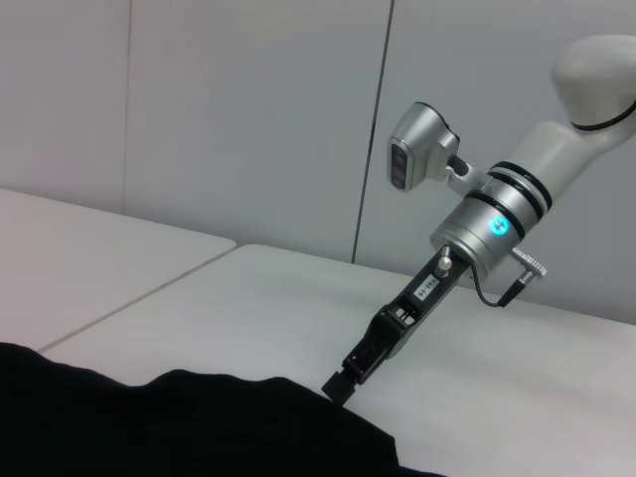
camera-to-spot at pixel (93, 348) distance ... 20.6 inches.
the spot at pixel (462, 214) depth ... 18.5 inches.
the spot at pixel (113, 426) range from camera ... 16.0 inches.
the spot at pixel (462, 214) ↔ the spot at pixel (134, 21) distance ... 25.2 inches.
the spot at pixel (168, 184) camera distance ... 37.1 inches.
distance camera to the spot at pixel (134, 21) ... 35.1 inches.
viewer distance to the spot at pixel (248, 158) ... 35.3 inches.
